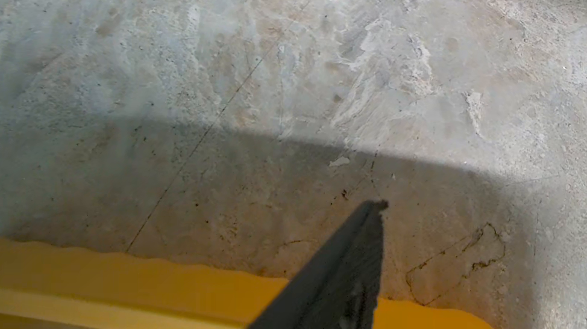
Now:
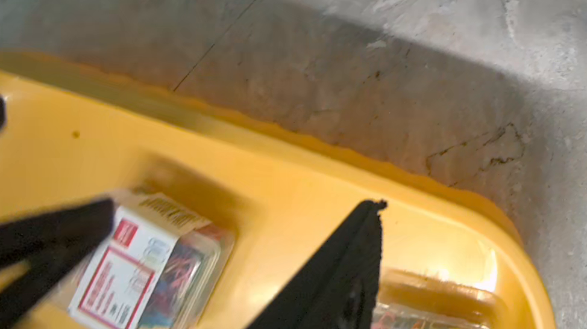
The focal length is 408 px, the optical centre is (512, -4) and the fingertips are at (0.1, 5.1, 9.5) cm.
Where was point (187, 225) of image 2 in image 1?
out of view
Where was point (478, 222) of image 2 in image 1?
out of view
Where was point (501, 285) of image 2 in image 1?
out of view
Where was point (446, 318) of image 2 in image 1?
out of view
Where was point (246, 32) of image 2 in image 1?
[200, 170]
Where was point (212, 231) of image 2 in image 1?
out of view
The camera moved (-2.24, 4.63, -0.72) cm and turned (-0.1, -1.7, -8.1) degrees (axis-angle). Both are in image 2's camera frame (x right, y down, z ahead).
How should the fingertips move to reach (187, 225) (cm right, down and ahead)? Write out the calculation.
Match in image 1: out of view, so can't triangulate
Depth ≈ 20.6 cm
Right of the camera ≈ -16.5 cm
Down from the camera ≈ 10.9 cm
From the fingertips = (right, down, depth) - fingertips = (-16.5, 10.9, 20.6) - (0.1, 5.1, 9.5) = (-16.6, 5.8, 11.1) cm
Would the fingertips close on that exact spot? no
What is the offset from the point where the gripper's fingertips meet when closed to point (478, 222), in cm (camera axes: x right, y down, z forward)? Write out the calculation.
Match in image 1: out of view, so can't triangulate
Depth ≈ 15.6 cm
Right of the camera ≈ -1.3 cm
Down from the camera ≈ 8.1 cm
From the fingertips = (right, down, depth) - fingertips = (-1.3, 8.1, 15.6) - (0.1, 5.1, 9.5) = (-1.4, 3.0, 6.1) cm
Would the fingertips close on that exact spot? no
